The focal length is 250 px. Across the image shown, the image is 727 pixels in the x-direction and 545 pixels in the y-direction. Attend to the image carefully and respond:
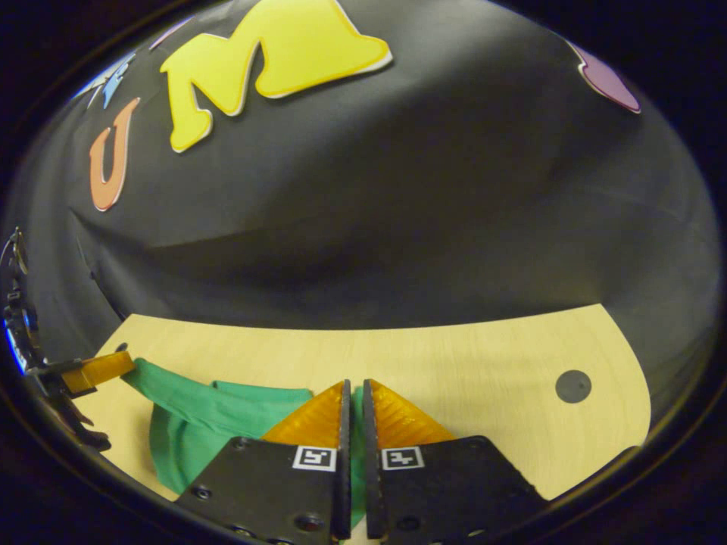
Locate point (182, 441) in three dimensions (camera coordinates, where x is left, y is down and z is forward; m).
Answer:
(0.210, 0.217, 0.159)

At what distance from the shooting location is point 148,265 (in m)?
0.409

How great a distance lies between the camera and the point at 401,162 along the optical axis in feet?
0.721

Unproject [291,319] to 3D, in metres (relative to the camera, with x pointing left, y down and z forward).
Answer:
(0.126, 0.092, 0.416)

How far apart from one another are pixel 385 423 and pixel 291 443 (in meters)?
0.041

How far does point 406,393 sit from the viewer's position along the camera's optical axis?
0.221 m

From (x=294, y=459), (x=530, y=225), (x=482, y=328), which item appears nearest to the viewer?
(x=294, y=459)

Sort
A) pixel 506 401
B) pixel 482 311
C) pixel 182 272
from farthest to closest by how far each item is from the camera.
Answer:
pixel 182 272 → pixel 482 311 → pixel 506 401

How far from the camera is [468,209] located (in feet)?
0.787

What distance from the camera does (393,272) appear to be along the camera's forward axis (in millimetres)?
314

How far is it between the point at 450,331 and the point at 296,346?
8.01 inches

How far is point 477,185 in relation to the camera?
22.0cm

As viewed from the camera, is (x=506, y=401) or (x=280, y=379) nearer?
(x=506, y=401)

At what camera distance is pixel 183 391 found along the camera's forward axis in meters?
0.205

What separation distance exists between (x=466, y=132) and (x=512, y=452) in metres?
0.329

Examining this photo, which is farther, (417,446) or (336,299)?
(336,299)

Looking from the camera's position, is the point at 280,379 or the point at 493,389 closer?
the point at 493,389

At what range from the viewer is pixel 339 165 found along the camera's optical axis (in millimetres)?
232

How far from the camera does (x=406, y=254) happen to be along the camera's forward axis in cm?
29.4

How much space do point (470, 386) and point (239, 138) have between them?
39.9cm

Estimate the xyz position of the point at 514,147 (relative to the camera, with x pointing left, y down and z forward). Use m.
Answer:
(-0.147, -0.142, 0.180)

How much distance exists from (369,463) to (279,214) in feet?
0.958

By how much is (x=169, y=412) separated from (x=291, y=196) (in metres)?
0.344
